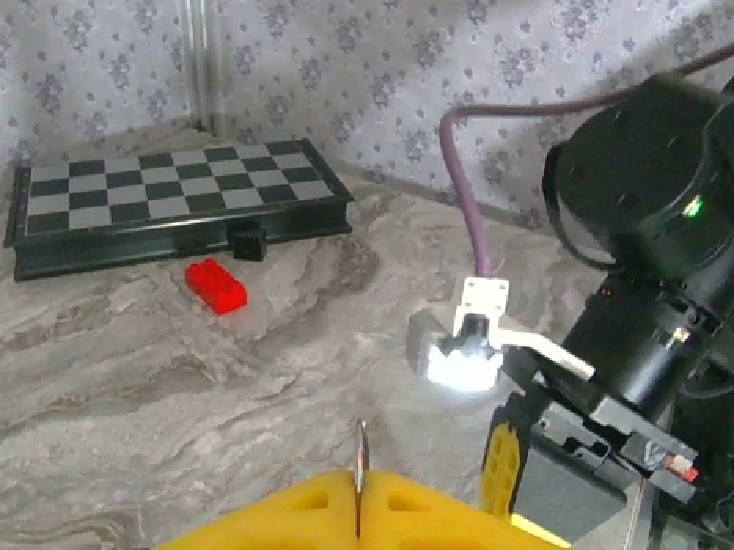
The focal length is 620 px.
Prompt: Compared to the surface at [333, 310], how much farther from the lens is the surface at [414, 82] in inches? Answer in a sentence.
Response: The camera's distance to the surface at [414, 82] is greater than its distance to the surface at [333, 310] by 8.8 inches.

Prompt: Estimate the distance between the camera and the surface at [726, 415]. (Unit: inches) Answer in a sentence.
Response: The surface at [726, 415] sits 16.9 inches from the camera.

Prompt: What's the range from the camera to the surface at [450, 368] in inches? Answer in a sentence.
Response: Along the camera's viewing axis, the surface at [450, 368] is 11.0 inches out.

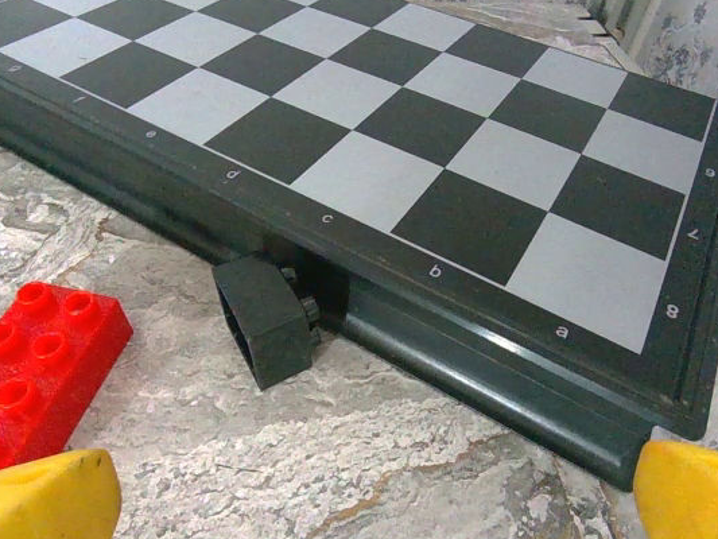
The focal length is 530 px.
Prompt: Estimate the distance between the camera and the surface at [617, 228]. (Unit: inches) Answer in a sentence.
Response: The surface at [617, 228] sits 6.8 inches from the camera.

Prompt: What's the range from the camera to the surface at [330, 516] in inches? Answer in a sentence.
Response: Along the camera's viewing axis, the surface at [330, 516] is 5.9 inches out.

